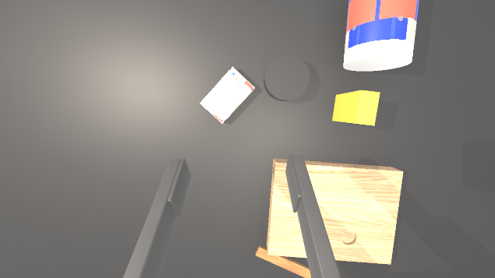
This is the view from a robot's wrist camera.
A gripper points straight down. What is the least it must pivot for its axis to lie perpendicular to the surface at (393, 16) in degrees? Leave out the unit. 12
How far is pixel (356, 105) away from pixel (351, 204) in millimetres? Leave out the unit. 121
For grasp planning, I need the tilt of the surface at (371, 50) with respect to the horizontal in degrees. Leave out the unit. 40
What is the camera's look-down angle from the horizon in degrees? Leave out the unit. 81
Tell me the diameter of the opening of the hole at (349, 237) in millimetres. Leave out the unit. 18
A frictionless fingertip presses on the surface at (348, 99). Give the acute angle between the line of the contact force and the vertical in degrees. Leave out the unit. 90
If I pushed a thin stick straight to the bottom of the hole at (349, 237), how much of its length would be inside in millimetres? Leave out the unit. 4
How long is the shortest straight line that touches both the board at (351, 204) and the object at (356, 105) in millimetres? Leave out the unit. 52
